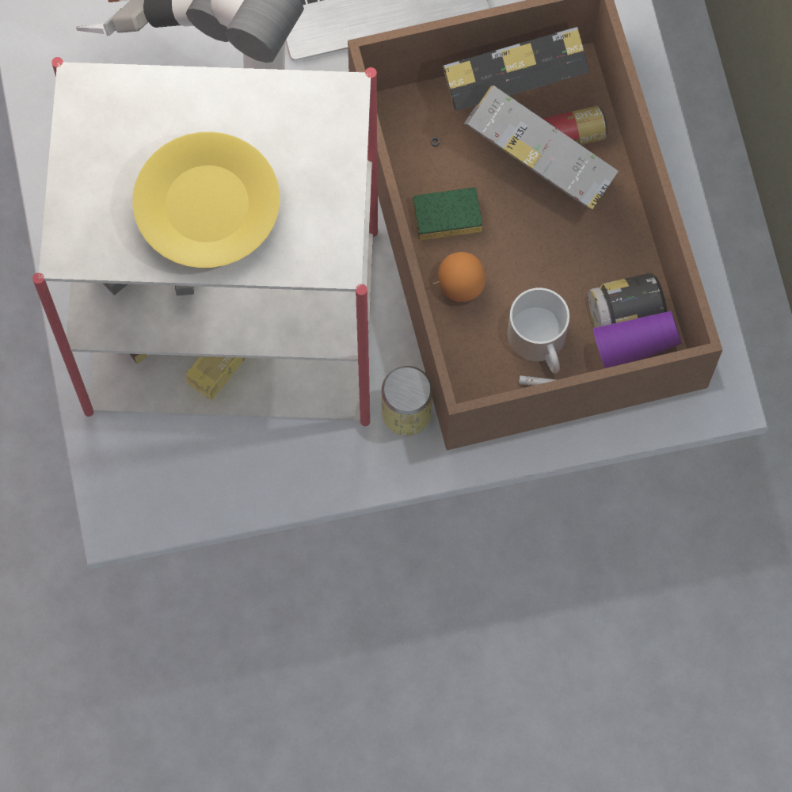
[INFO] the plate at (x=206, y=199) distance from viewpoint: 3.08 metres
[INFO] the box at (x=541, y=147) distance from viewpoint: 3.49 metres
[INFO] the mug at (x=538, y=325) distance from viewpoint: 3.61 metres
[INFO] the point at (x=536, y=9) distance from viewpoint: 3.60 metres
